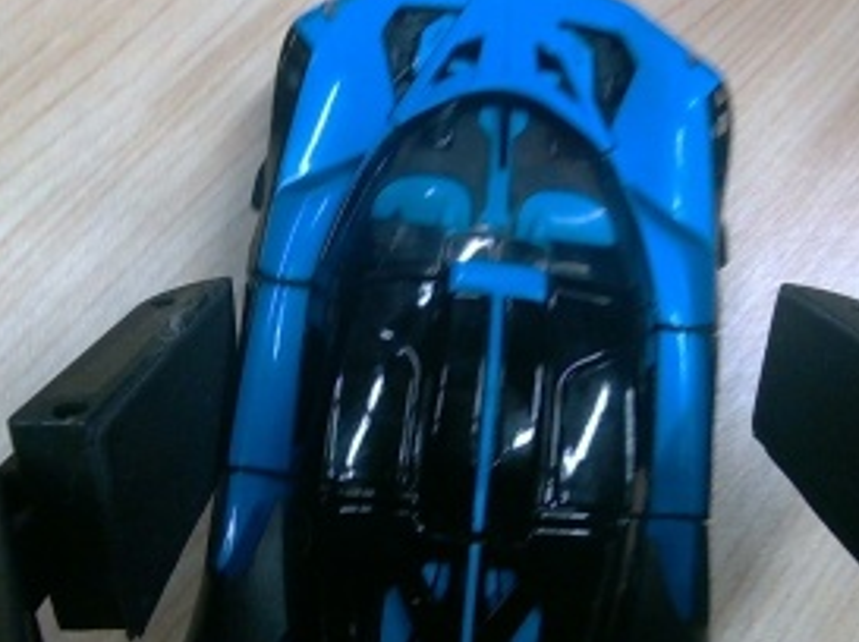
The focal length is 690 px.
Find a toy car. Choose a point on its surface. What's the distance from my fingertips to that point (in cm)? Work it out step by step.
Where the fingertips would meet: pixel (495, 344), depth ≈ 11.4 cm
Toy car: pixel (473, 435), depth ≈ 8.1 cm
Forward = object depth − fingertip depth = 8.1 − 11.4 = -3.3 cm
Right of the fingertips ≈ -0.5 cm
Down from the fingertips ≈ 0.9 cm
Total distance = √(forward² + right² + down²) = √((-3.3)² + (-0.5)² + 0.9²) = 3.5 cm
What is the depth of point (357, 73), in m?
0.10
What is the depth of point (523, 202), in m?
0.09
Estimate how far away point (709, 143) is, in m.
0.10
